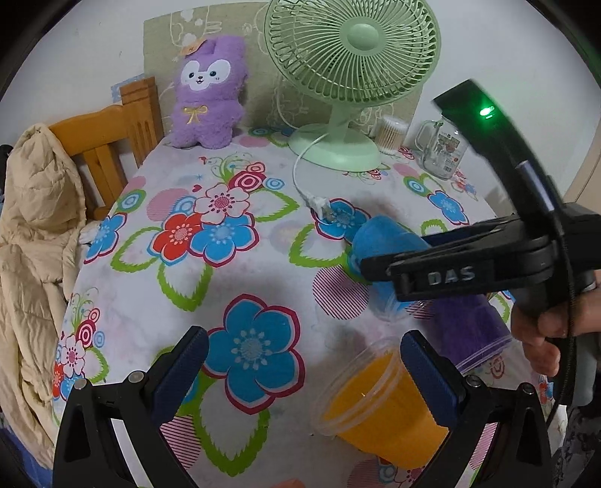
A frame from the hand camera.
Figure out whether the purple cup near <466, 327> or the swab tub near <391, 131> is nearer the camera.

The purple cup.

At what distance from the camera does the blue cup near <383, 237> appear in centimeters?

19.2 cm.

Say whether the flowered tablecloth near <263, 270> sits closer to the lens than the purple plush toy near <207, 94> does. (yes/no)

Yes.

